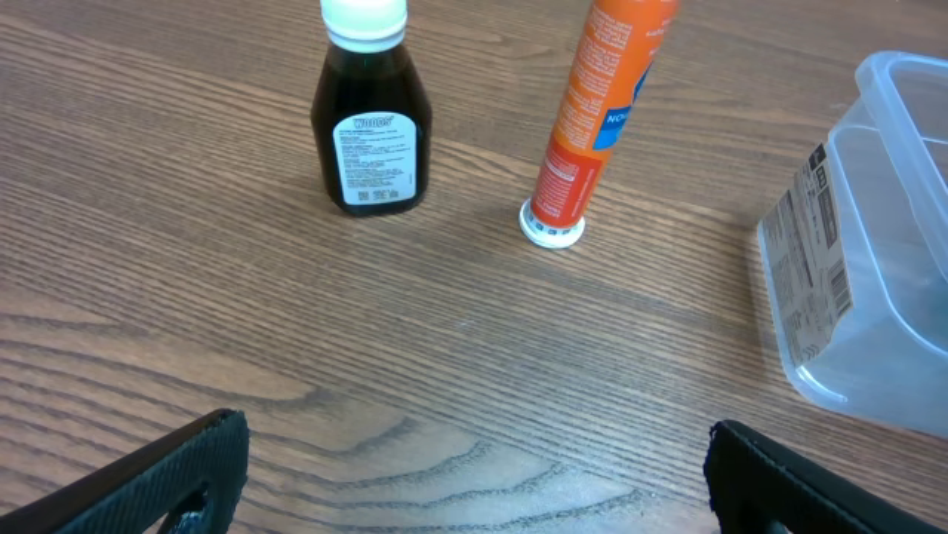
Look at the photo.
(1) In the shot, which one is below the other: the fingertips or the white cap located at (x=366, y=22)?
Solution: the fingertips
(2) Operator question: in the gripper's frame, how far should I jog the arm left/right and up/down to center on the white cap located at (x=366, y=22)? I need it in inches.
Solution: left: 1.5 inches, then up: 3.0 inches
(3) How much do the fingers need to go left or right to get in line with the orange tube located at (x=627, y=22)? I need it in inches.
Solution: right: 1.9 inches
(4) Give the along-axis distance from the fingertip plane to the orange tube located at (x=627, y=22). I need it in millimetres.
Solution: 101 millimetres
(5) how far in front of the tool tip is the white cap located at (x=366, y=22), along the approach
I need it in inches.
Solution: 4.6 inches
